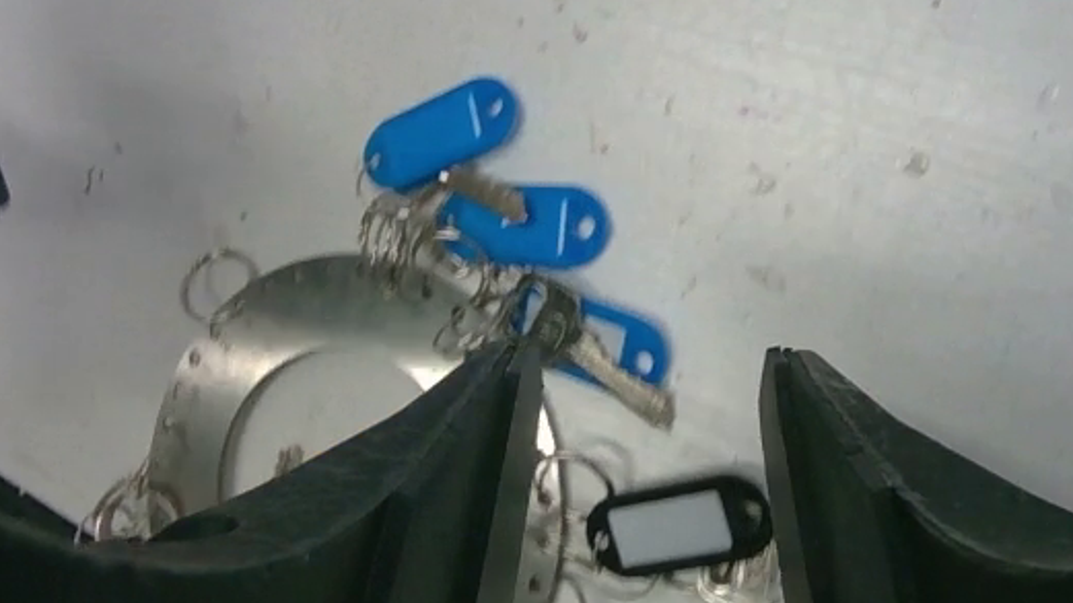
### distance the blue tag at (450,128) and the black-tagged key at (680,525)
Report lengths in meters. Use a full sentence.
The black-tagged key at (680,525) lies at a distance from the blue tag at (450,128) of about 0.122m.

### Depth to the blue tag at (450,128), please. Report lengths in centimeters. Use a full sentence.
The camera is separated from the blue tag at (450,128) by 24.7cm.

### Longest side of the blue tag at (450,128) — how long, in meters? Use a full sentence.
In real life, the blue tag at (450,128) is about 0.049m long.

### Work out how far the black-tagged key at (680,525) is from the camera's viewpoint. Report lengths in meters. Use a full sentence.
Looking through the camera, the black-tagged key at (680,525) is about 0.218m away.

